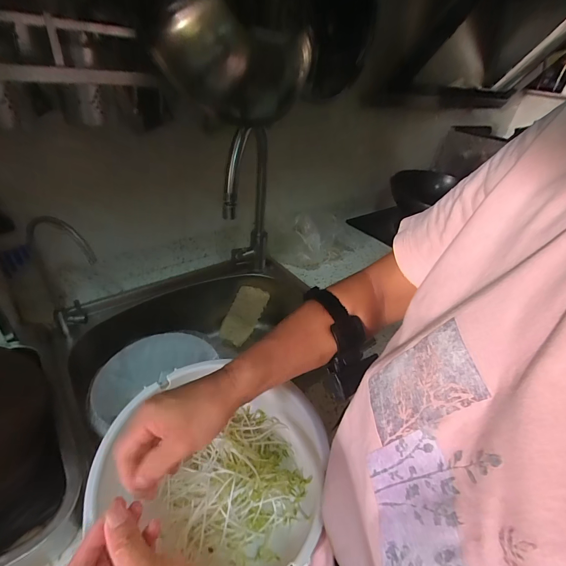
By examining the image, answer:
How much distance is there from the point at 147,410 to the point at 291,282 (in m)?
0.611

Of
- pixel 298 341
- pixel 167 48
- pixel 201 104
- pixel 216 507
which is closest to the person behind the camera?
pixel 298 341

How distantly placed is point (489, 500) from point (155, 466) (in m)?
0.235

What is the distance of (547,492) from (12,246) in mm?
720

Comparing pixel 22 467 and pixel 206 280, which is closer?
pixel 22 467

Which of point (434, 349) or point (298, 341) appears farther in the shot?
point (298, 341)

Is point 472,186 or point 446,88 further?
point 446,88

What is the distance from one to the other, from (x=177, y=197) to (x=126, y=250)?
0.197 meters

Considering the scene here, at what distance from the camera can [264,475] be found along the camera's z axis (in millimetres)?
396

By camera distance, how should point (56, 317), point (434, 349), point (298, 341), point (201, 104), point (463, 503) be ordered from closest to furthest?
1. point (463, 503)
2. point (434, 349)
3. point (298, 341)
4. point (201, 104)
5. point (56, 317)

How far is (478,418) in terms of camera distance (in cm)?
19.9

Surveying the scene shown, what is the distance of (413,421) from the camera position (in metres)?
0.235

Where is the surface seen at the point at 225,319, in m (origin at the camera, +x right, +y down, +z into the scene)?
(-0.159, 0.102, 0.877)

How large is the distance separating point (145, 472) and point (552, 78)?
205.2 centimetres

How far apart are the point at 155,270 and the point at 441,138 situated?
1302 mm

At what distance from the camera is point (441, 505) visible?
7.99 inches

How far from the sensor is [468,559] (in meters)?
0.171

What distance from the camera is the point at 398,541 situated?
222 mm

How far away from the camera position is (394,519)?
0.765 feet

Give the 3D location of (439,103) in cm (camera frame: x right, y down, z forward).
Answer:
(59.1, -67.7, 120.2)

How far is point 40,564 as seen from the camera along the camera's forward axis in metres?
0.349

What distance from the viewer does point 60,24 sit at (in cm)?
38.9

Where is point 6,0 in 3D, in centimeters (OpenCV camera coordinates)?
(-35.0, -35.7, 40.2)
